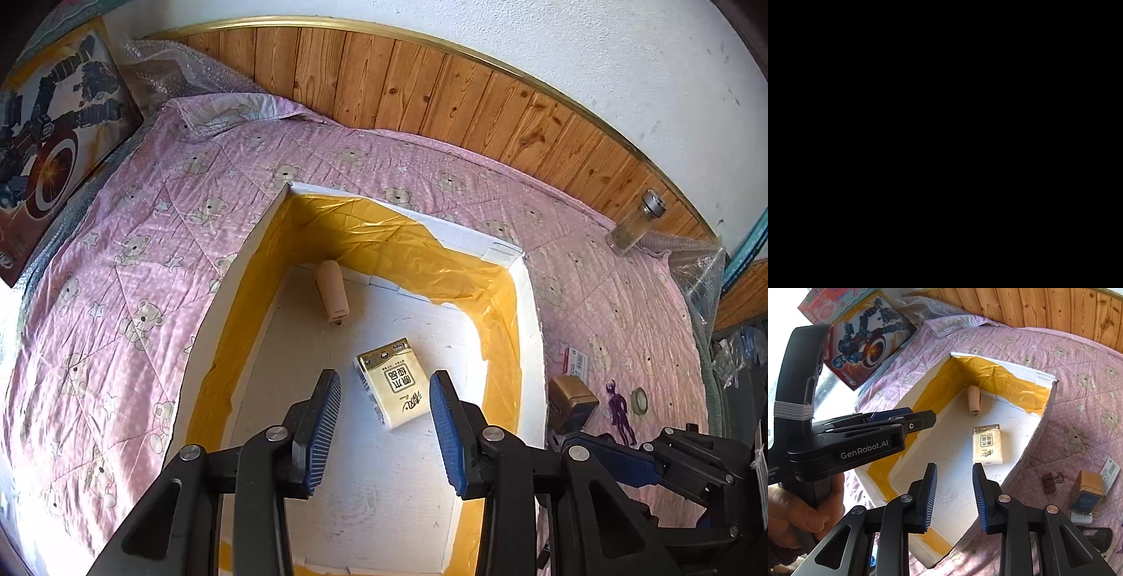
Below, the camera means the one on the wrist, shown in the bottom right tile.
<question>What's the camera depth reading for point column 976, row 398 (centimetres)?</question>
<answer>34.2 centimeters.</answer>
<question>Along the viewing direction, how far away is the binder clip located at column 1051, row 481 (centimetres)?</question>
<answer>21.7 centimeters.</answer>
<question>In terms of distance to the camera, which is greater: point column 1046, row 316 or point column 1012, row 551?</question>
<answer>Point column 1046, row 316.</answer>
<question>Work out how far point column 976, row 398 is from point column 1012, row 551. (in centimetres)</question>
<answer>32.3 centimeters.</answer>
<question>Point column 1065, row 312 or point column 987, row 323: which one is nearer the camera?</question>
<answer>Point column 1065, row 312.</answer>
